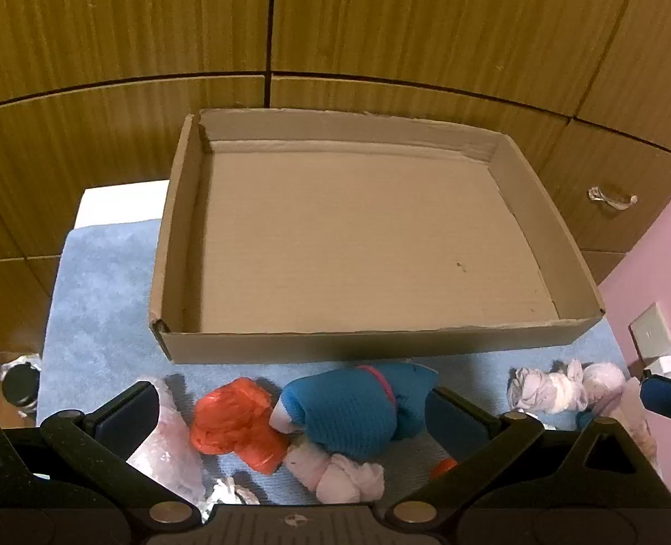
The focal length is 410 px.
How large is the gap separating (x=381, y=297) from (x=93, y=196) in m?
0.248

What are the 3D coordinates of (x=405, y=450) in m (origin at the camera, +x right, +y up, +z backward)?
(0.042, -0.100, -0.218)

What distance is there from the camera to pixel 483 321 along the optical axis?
0.923 feet

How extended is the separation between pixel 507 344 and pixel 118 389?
24.5cm

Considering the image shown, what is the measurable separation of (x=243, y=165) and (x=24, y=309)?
0.467 metres

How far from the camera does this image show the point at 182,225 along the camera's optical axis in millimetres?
265

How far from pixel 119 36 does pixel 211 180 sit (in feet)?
0.479

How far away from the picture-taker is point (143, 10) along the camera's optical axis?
0.245 meters

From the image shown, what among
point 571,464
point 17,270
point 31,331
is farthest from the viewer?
point 31,331

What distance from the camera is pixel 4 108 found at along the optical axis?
0.263 m

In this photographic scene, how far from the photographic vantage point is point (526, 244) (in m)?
0.337

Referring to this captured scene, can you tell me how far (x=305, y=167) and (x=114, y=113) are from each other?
0.178m

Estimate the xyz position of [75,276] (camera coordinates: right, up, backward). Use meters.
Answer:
(-0.182, -0.001, -0.251)

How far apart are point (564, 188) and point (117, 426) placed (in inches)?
20.70

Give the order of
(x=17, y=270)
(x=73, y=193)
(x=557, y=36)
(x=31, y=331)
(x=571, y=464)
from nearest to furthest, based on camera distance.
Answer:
(x=571, y=464) → (x=557, y=36) → (x=73, y=193) → (x=17, y=270) → (x=31, y=331)

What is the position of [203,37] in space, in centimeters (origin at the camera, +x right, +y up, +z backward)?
(-9.8, 18.7, -27.8)

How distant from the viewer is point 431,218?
33.4cm

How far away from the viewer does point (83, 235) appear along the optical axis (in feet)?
0.898

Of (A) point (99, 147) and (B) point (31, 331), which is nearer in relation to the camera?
(A) point (99, 147)

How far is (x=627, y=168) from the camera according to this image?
1.440 ft

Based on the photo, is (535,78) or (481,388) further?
(535,78)

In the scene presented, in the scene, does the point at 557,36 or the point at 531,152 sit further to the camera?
the point at 531,152

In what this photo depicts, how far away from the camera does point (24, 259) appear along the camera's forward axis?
425mm
